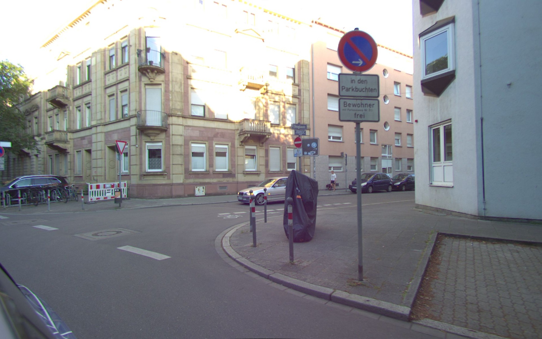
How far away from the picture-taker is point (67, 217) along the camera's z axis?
1138cm

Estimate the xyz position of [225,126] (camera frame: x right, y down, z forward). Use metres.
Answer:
(-2.93, -2.89, 19.81)

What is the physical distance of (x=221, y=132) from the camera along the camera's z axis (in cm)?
1966

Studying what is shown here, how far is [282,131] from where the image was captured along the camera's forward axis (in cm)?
2253

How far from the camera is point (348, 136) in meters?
26.4

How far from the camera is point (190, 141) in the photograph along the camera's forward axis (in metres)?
18.5

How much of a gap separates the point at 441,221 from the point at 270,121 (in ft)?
52.6

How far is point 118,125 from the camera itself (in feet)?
62.8

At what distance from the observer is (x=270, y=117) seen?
72.5 feet

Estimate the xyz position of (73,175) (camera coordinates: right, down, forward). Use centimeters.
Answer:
(-1595, 52, 2328)

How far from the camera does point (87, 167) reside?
22419 mm

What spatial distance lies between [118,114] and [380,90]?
1948 centimetres

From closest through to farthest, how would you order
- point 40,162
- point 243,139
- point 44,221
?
point 44,221 → point 243,139 → point 40,162

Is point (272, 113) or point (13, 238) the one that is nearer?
point (13, 238)

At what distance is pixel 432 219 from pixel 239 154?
14170mm

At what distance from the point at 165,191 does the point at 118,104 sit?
277 inches

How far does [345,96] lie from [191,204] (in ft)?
43.8

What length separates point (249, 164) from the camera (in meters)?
21.0

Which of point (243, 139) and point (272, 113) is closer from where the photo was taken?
point (243, 139)

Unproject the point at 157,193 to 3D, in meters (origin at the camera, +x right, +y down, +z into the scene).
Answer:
(-6.68, 1.46, 17.25)

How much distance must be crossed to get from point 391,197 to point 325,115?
9.53m

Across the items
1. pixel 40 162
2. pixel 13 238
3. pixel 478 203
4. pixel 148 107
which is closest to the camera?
pixel 13 238

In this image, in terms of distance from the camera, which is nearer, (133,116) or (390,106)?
(133,116)
